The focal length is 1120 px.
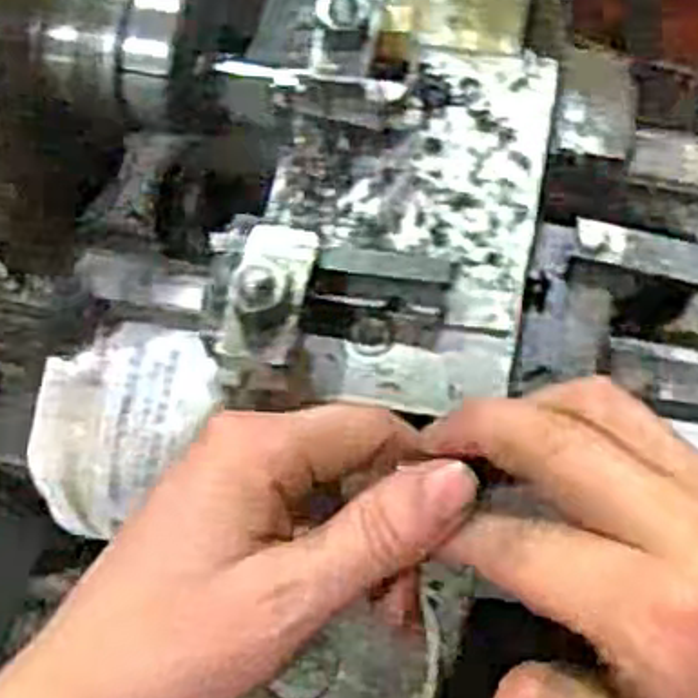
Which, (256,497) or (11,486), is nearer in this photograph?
(256,497)

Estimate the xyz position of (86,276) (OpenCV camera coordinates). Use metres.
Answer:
(-0.127, -0.036, 0.558)

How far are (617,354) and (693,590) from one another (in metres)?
0.278

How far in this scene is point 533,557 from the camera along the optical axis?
0.894 ft

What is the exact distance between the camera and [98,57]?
45.9cm

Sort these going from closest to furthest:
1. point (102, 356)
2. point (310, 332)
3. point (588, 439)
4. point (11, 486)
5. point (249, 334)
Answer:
point (588, 439)
point (249, 334)
point (310, 332)
point (102, 356)
point (11, 486)

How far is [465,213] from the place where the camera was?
47.1cm

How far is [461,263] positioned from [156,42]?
15.6 centimetres

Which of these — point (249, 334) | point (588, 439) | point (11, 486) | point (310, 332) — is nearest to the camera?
point (588, 439)

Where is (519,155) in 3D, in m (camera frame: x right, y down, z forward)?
(0.074, -0.085, 0.480)

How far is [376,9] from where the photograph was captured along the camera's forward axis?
0.459 meters

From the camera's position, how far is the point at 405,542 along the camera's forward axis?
0.941 ft

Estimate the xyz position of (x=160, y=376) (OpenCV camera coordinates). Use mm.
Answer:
(-104, 14, 641)

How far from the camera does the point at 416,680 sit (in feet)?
1.398

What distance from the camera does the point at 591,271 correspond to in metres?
0.513

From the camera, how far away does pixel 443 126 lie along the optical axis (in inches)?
19.21

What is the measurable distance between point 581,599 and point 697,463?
0.044m

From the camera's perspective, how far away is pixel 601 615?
257mm

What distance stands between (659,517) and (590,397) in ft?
0.137

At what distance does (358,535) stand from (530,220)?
217 mm

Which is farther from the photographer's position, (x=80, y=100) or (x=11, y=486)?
(x=11, y=486)

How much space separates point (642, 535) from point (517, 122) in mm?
267
